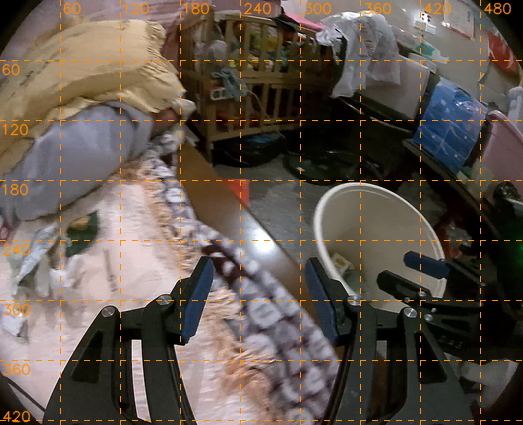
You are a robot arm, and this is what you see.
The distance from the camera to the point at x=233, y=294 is 7 inches.
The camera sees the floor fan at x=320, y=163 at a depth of 47 inches.
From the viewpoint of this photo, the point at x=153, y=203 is 9 inches away.
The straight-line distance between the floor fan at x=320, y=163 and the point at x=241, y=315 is 46 inches.
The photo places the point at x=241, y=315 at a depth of 6 inches.
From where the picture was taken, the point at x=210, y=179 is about 13 inches away.
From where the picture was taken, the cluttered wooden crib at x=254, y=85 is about 33 inches away.
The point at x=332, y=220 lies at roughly 14 inches from the camera.
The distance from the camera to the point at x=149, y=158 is 12 inches.
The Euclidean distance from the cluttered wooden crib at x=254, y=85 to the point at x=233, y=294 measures 37 inches.
